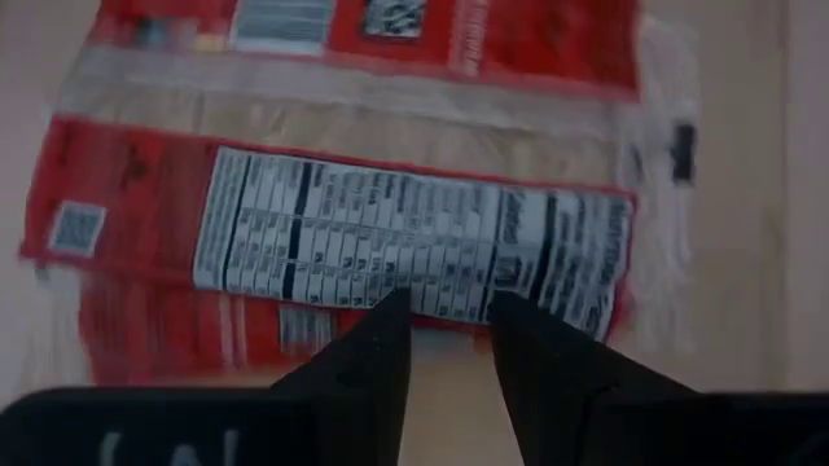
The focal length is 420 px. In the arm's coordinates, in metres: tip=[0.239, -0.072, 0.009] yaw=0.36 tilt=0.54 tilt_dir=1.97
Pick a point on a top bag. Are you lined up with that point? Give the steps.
Top bag: pixel (403, 246)
Going straight down, the gripper lands at: (456, 310)
Offset right in the picture ≈ -0.014 m
Offset up in the picture ≈ 0.017 m
Picture right, in the arm's axes = (cos(yaw), sin(yaw)) = (cos(0.36), sin(0.36)) = (0.936, 0.352)
Picture up, in the arm's axes = (-sin(yaw), cos(yaw)) = (-0.352, 0.936)
Move = offset right * picture right + offset up * picture up = -0.014 * (0.936, 0.352) + 0.017 * (-0.352, 0.936) = (-0.019, 0.011) m
New position = tip + move = (0.239, -0.072) + (-0.019, 0.011) = (0.220, -0.061) m
Distance to move = sqrt((-0.019)^2 + 0.011^2) = 0.022 m
Lined up (within 0.02 m)? 0.022 >= 0.02, so no
